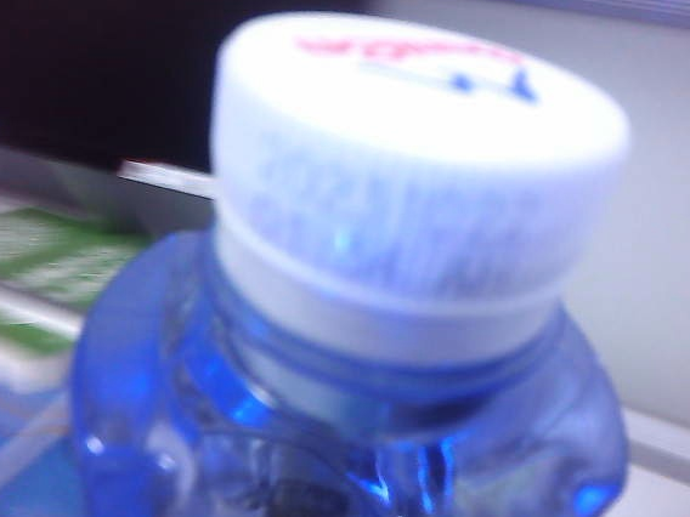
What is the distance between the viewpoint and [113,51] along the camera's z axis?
0.320m

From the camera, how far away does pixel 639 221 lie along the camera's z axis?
1.087 ft

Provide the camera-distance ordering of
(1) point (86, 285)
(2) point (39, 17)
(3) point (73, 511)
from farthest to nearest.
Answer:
(1) point (86, 285), (2) point (39, 17), (3) point (73, 511)

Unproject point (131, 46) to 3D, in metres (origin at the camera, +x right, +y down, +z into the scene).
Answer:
(-0.118, -0.118, 0.314)

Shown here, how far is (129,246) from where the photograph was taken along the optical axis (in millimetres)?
441

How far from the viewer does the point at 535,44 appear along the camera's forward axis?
1.053 ft

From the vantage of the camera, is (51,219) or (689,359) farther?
(51,219)

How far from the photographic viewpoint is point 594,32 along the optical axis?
0.306m

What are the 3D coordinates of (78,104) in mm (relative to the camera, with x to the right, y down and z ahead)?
(-160, -92, 340)

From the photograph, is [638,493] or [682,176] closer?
[682,176]

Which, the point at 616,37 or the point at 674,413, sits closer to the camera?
the point at 616,37

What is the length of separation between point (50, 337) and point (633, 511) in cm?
39.2

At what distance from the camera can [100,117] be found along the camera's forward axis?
33.7 centimetres

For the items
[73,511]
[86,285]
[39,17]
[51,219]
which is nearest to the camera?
[73,511]

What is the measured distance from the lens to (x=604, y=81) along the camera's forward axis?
0.315 meters

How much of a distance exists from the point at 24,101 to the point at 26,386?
0.588 feet

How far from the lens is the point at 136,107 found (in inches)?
12.81

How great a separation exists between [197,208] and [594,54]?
0.310m

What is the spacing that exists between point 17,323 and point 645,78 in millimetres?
386

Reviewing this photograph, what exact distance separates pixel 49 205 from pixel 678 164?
1.588 feet

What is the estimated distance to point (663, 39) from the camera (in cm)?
29.4

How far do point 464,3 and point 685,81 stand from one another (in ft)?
0.431

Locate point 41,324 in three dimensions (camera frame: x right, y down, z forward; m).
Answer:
(-0.176, 0.039, 0.331)
